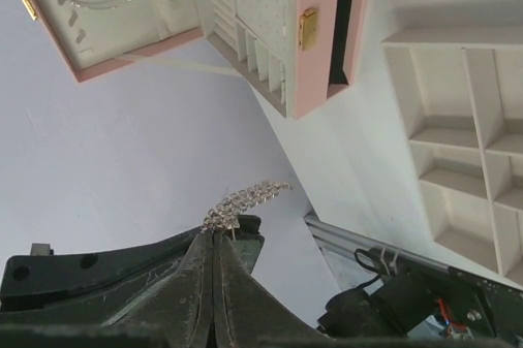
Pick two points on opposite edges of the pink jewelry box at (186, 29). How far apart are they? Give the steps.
Physical size ~ 32.5 cm
Edge pixels: (47, 29), (361, 29)
Size in pixels = 361 - 47 = 314 px
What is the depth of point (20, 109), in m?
0.698
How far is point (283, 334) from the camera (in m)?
0.073
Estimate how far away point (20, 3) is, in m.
0.680
